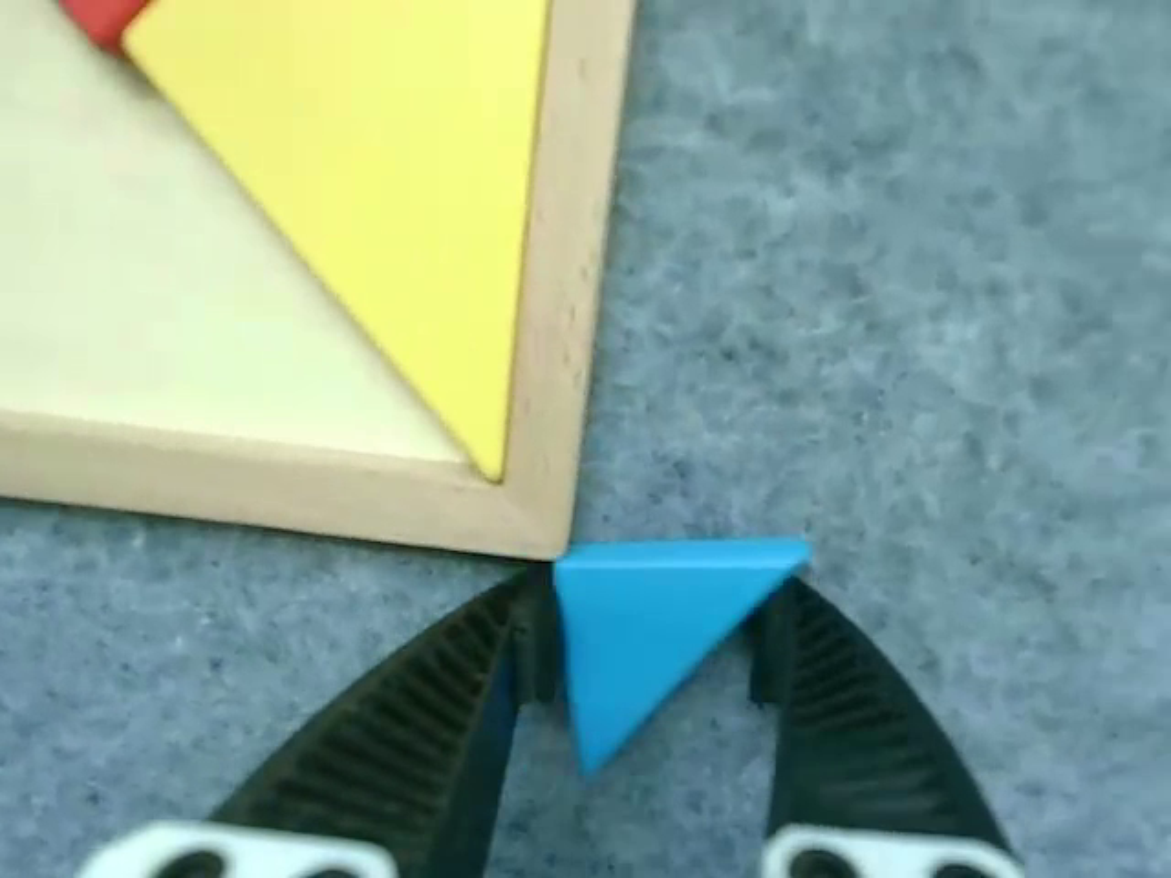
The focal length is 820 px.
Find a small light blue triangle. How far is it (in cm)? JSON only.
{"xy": [655, 606], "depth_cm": 10.6}
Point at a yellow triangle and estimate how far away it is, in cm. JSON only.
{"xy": [366, 185], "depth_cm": 9.6}
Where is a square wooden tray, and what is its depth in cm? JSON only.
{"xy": [580, 275], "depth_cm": 9.7}
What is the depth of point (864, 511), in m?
0.112
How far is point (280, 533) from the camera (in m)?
0.121
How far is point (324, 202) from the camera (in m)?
0.097
